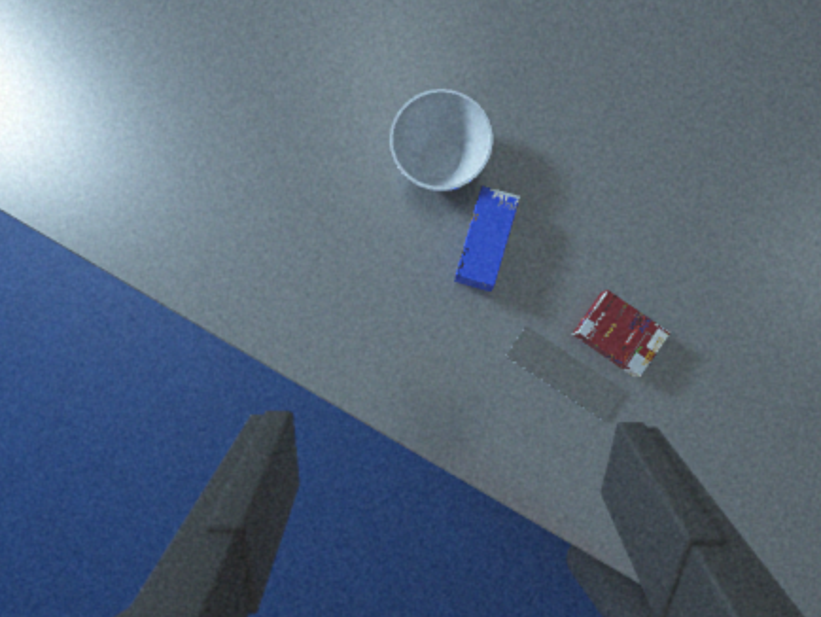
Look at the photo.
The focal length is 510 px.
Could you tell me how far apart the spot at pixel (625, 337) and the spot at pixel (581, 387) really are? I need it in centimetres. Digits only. 5.8
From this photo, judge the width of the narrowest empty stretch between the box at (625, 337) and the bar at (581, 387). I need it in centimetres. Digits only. 1.5
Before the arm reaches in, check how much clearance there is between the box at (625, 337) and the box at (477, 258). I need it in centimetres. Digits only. 8.4
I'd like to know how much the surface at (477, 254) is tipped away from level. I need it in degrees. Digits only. 0
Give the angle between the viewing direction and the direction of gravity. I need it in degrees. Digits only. 9
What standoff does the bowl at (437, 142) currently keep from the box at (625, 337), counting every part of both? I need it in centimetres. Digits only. 15.2
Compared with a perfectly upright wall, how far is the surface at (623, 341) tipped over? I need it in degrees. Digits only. 90
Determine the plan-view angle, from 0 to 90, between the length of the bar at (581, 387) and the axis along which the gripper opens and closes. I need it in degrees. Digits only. 32
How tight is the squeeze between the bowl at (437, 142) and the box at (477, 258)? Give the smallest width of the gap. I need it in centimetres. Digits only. 0.9
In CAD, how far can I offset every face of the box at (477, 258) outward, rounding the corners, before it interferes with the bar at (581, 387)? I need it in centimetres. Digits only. 4.5
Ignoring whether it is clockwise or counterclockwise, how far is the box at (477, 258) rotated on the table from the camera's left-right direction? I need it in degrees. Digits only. 73
